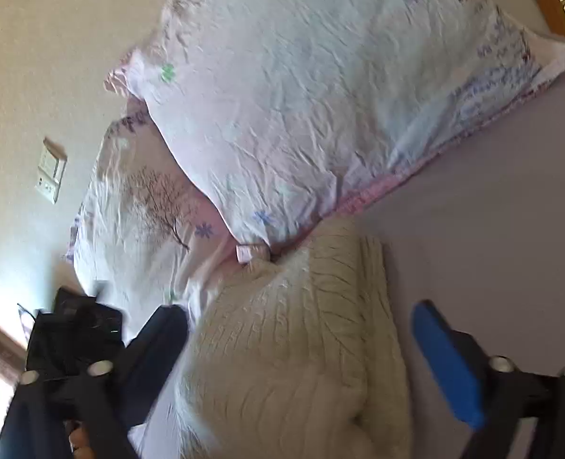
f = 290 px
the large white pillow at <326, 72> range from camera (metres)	0.223
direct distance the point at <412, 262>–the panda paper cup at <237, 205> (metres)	panda paper cup not visible
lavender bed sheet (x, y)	<539, 248>
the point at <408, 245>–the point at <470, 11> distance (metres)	0.220
